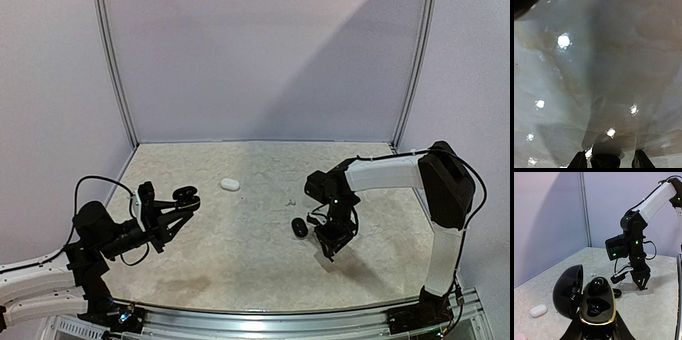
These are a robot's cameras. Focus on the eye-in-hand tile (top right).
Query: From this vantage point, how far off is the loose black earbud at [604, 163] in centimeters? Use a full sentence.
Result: From the lens, the loose black earbud at [604, 163] is about 9.1 centimetres away.
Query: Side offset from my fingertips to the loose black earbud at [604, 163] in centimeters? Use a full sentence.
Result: Taken left-right from the claw, the loose black earbud at [604, 163] is located 0.3 centimetres left.
